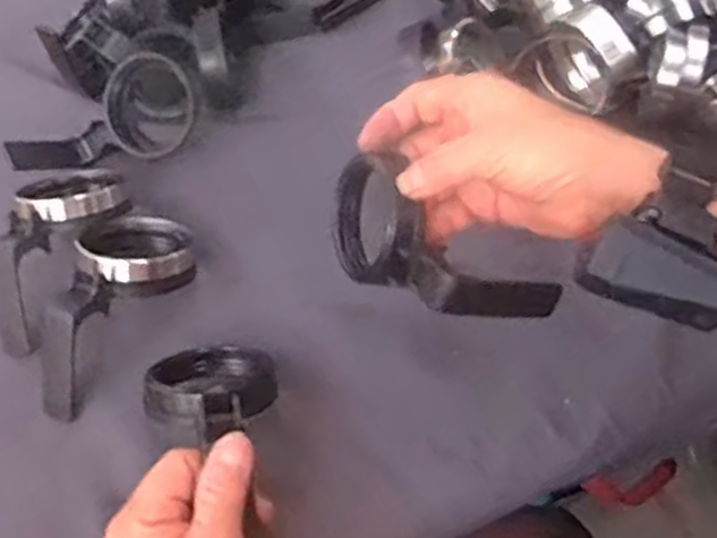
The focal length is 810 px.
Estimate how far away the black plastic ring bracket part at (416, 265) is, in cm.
41.9
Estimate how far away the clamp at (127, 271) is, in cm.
49.0
